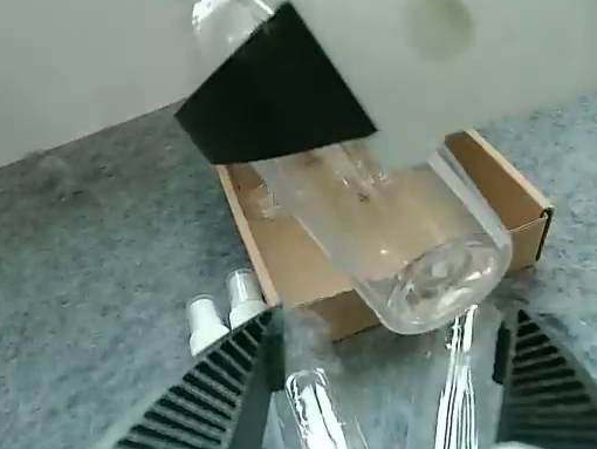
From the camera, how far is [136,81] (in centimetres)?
45.6

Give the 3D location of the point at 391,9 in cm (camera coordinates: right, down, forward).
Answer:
(1.2, -2.7, 6.8)

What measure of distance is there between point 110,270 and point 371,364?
0.180 meters

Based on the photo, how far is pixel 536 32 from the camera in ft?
0.198

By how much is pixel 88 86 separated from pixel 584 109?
1.268 ft

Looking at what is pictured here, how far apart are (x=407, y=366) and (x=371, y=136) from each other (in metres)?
0.201

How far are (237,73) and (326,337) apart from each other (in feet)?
0.667

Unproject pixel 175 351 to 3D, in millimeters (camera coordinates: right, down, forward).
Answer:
(-68, 69, 291)

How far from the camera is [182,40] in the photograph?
1.489 ft

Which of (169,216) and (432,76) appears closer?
(432,76)

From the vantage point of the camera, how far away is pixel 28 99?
0.430m

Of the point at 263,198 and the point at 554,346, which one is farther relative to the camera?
the point at 263,198

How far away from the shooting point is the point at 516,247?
276 mm

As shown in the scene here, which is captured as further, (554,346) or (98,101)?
(98,101)

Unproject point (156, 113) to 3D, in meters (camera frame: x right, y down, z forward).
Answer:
(-0.125, -0.097, 0.470)

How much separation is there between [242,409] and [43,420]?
0.224 metres

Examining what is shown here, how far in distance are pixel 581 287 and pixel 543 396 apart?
21.5cm

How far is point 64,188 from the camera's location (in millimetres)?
412

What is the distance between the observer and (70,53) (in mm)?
424

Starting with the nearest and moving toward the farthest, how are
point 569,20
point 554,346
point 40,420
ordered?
1. point 569,20
2. point 554,346
3. point 40,420

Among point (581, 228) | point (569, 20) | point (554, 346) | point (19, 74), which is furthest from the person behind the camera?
point (19, 74)

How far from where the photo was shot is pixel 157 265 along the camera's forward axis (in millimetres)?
339

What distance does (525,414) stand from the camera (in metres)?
0.089
